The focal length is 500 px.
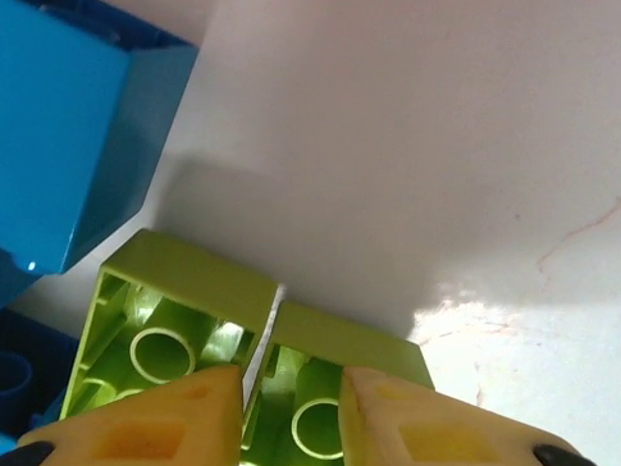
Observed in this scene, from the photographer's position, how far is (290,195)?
10.5 cm

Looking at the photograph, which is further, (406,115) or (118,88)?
(406,115)

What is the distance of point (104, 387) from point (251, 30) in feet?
0.259

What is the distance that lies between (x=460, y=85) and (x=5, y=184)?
0.080 meters

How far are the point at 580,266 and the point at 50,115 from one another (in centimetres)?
10.2

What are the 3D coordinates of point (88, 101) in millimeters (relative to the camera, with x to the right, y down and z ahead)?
(-31, -19, 69)

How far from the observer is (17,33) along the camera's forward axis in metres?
0.066

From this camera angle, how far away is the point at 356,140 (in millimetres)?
99

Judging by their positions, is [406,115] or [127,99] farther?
[406,115]

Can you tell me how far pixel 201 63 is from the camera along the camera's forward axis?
3.78 inches

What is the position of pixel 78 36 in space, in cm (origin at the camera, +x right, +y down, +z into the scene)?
(-3.2, -2.7, 6.6)

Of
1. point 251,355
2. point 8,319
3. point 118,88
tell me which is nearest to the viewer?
point 118,88

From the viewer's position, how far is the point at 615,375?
113 mm

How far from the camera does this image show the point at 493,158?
0.322 feet

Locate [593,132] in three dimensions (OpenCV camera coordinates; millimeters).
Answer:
(53, -19, 95)

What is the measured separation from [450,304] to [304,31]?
0.064 metres

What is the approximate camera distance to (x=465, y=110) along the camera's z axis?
95mm

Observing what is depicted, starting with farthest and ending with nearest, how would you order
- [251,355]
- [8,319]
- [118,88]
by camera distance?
[8,319] → [251,355] → [118,88]

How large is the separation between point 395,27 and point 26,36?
0.199 ft

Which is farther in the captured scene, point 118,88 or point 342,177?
point 342,177

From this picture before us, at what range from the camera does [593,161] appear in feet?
0.317

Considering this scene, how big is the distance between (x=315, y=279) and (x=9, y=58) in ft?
0.232

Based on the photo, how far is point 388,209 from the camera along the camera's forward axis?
0.340ft
